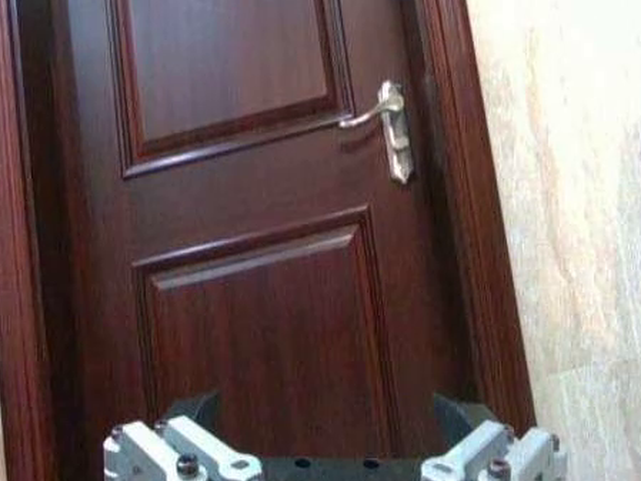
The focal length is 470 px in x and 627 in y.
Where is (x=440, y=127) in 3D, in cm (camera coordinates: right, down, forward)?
(19.8, -14.1, 78.3)

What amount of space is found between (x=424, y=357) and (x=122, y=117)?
2.174 ft

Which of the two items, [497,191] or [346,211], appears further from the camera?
[346,211]

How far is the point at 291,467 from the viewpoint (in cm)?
14.1

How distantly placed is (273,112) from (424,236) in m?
0.33

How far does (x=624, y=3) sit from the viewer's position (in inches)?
30.65

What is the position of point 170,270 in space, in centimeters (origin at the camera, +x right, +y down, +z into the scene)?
(-28.1, 4.2, 85.7)

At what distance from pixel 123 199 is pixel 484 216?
64.7cm

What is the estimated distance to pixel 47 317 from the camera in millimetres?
769

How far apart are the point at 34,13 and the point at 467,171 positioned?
0.82 metres

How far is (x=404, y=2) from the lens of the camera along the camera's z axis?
86.8 cm

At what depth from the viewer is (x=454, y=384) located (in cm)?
81.8

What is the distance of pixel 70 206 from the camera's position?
86.9 centimetres

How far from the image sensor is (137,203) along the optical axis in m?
0.87

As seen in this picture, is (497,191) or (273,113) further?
(273,113)

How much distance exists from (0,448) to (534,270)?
88.3 cm

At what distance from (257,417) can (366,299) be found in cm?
25.4

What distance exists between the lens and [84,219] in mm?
866

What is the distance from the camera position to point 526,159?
0.76 meters

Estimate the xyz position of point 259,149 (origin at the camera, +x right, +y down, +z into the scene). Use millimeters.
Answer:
(-116, -129, 873)
